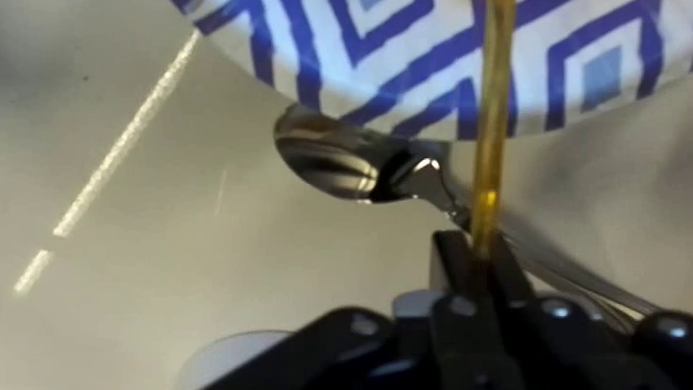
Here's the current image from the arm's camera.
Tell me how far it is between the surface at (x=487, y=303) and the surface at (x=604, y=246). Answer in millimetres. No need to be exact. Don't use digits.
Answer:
one hundred eleven millimetres
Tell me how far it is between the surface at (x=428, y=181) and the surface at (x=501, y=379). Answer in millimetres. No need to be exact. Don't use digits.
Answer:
one hundred eight millimetres
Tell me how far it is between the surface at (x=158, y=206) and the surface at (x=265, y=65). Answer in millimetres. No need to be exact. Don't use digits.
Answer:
eighty-five millimetres
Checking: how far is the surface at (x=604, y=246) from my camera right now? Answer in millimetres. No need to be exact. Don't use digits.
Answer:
two hundred twenty-eight millimetres
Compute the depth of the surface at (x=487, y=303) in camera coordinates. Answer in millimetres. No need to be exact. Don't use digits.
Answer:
one hundred thirty-three millimetres
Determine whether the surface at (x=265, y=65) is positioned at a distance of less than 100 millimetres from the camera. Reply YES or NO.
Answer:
NO
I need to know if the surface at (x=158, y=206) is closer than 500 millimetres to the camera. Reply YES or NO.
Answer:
YES
